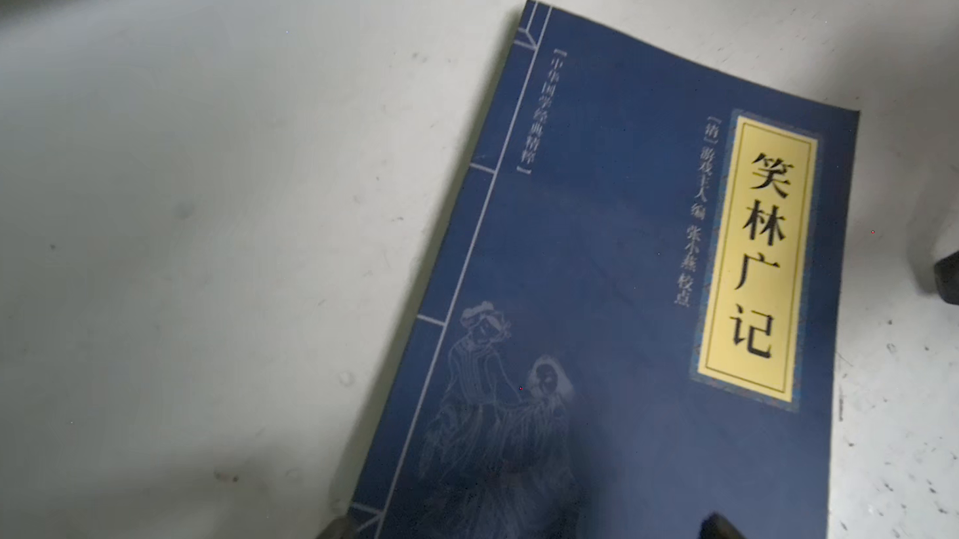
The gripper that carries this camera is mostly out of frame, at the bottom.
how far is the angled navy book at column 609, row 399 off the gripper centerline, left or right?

1.0 inches to the right

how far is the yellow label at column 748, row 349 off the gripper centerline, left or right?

2.8 inches to the right

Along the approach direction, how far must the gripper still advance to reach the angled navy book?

roughly 1.6 inches

